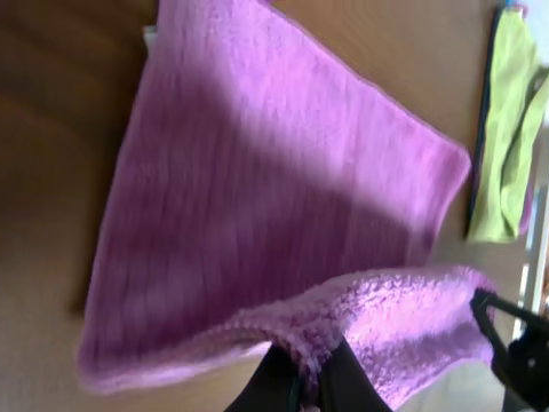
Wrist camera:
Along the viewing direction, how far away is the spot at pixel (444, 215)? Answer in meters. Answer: 0.387 m
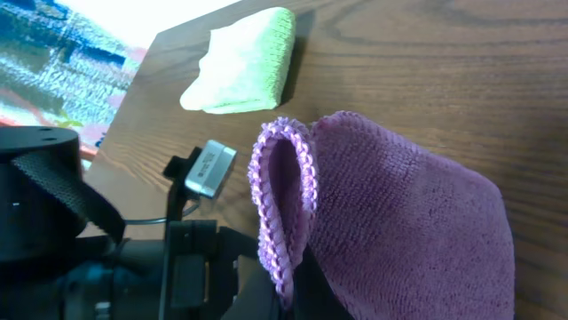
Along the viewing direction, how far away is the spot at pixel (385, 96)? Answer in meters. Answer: 0.243 m
